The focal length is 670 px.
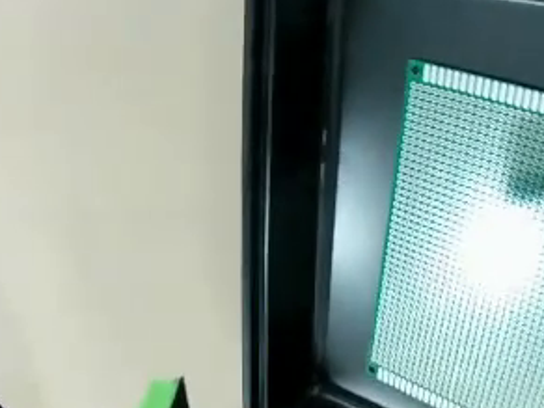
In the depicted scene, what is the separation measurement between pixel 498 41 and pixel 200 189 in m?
0.15

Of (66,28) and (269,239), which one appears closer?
(269,239)

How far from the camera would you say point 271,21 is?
0.20 metres

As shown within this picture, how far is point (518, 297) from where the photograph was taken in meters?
0.20

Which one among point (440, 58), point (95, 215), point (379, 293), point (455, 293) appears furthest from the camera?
point (95, 215)

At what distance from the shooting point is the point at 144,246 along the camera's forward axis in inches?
12.77

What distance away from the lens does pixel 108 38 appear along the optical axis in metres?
0.30

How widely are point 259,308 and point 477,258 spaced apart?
0.08 meters

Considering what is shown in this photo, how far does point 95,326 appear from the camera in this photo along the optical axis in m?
0.38

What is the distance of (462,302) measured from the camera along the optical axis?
0.694ft

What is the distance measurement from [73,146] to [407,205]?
20.0 cm

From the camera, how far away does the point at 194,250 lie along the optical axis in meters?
0.30

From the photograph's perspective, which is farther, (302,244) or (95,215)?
(95,215)

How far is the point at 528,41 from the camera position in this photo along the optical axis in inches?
6.74

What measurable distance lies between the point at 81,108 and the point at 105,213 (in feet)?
0.18

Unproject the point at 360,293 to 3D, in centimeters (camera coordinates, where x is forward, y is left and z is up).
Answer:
(23.9, -3.2, -3.3)

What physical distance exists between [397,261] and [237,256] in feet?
0.26

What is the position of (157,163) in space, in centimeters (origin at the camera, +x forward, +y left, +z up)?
(29.9, 5.2, 1.8)

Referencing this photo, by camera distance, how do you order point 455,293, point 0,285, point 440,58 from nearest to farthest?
point 440,58, point 455,293, point 0,285

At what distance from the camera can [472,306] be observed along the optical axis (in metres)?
0.21

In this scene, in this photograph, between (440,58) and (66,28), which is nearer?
(440,58)

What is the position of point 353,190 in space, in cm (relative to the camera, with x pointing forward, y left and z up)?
(22.9, -2.8, 0.5)
